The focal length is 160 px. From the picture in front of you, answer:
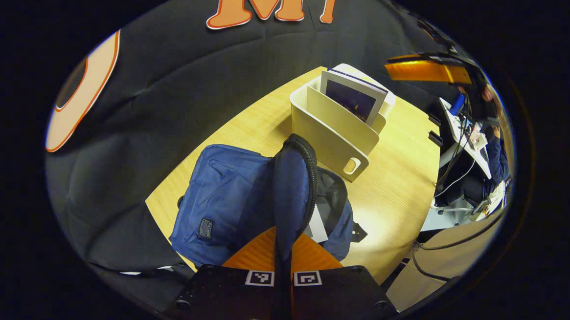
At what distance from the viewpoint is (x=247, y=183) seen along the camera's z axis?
32.0 cm

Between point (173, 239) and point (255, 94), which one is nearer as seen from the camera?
point (173, 239)

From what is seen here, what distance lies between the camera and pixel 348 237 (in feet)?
0.95

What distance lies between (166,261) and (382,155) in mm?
1063

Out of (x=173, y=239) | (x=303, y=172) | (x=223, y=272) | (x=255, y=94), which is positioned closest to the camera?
(x=223, y=272)

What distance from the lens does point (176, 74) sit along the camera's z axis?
218 mm

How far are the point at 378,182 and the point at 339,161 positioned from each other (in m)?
0.16

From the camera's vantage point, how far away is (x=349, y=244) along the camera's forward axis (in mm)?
288

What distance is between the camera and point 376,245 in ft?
0.99

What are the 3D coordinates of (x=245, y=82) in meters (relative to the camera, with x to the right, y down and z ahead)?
(-0.118, -0.276, 0.420)

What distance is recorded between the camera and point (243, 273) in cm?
5.9

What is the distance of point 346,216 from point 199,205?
1.039ft

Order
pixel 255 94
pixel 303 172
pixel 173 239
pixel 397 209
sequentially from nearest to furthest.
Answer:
pixel 303 172 → pixel 173 239 → pixel 397 209 → pixel 255 94

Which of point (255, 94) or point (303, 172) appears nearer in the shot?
point (303, 172)

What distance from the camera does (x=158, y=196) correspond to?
0.37 m

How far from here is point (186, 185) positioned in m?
0.40

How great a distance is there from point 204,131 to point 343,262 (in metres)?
0.57

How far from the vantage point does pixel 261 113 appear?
51.5 cm

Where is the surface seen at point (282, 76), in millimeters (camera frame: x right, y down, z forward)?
(-6, -364, 520)

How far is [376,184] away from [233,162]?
1.259 feet

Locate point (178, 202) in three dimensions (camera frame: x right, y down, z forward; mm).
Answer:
(-294, 133, 344)

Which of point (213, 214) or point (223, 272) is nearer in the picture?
point (223, 272)

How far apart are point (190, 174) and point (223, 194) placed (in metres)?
0.20
